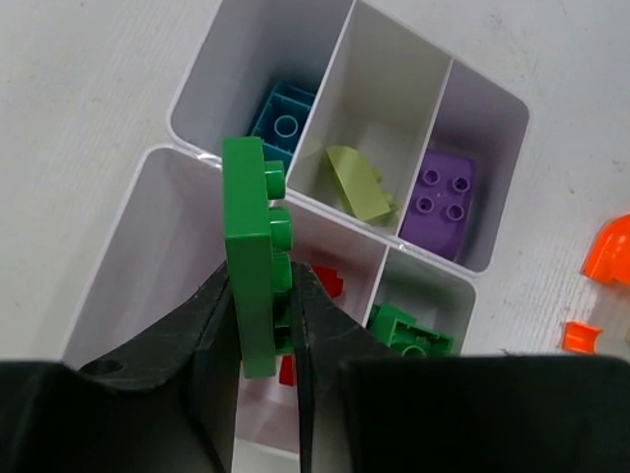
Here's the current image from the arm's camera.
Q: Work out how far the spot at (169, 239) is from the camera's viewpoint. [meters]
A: 0.225 m
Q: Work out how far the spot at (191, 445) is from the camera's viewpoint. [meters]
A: 0.068 m
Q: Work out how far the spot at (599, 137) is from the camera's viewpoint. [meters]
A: 0.324 m
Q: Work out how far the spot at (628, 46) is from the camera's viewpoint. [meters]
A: 0.337 m
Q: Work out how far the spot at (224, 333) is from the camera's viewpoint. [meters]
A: 0.099 m
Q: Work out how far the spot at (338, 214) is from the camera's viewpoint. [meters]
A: 0.208 m
